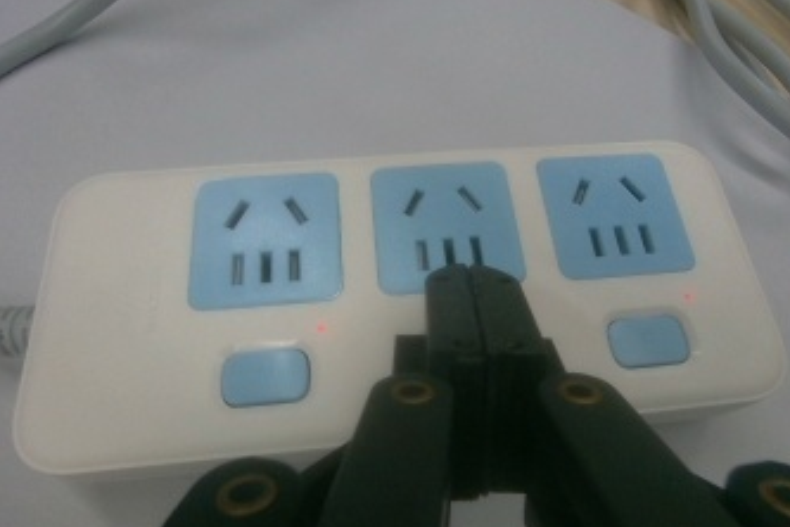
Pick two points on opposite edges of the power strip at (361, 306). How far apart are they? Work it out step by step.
True size ≈ 16.5 cm
Edge pixels: (34, 327), (756, 281)
Size in pixels = √((756 - 34)² + (327 - 281)²) = 723 px
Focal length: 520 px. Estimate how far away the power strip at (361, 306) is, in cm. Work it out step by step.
Depth = focal length × true size / size in pixels = 520 × 16.5 / 723 = 11.9 cm
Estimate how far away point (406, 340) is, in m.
0.096
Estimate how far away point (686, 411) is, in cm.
11.6
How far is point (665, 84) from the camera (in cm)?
18.9
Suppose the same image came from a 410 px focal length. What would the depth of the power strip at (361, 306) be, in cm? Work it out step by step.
Depth = focal length × true size / size in pixels = 410 × 16.5 / 723 = 9.4 cm
